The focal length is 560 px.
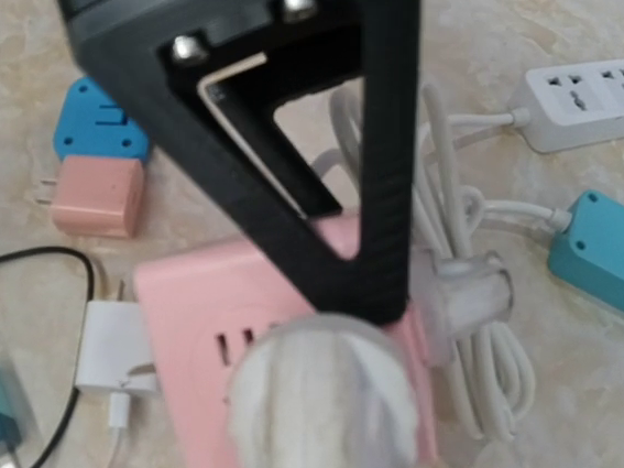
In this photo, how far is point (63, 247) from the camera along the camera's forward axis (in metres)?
0.298

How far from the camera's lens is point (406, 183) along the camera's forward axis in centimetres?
10.3

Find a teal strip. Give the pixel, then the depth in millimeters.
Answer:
(612, 257), 298 millimeters

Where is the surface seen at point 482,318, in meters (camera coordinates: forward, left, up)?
(0.139, -0.044, -0.022)

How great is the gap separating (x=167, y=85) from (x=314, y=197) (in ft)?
0.278

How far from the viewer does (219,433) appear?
123 millimetres

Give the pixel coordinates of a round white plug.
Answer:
[320, 406]

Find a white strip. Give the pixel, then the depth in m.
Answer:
(595, 101), 0.354 m

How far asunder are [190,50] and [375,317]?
0.203 ft

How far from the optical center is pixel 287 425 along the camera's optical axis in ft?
0.254

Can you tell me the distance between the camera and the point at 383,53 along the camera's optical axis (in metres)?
0.092

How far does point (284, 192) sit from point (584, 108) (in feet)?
0.875

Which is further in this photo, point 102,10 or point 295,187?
point 295,187

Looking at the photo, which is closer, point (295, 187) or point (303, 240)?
point (303, 240)

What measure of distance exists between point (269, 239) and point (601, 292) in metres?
0.273

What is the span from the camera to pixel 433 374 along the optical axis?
0.946 ft

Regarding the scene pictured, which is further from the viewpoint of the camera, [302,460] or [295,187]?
[295,187]

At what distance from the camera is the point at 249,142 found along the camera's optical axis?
0.176 metres

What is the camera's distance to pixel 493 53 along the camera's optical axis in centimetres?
40.3

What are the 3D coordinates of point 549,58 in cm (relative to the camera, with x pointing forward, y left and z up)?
(40.8, -18.5, 13.6)
